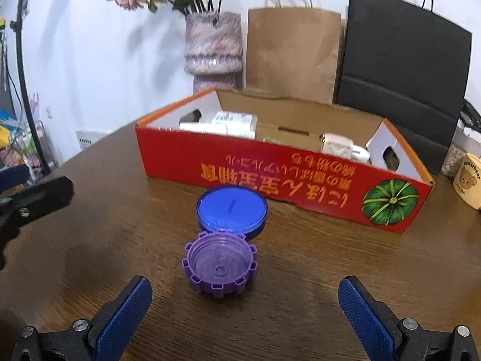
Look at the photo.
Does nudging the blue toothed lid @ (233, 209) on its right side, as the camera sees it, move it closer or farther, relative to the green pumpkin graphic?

farther

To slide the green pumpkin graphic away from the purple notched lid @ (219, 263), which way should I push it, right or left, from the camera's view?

right

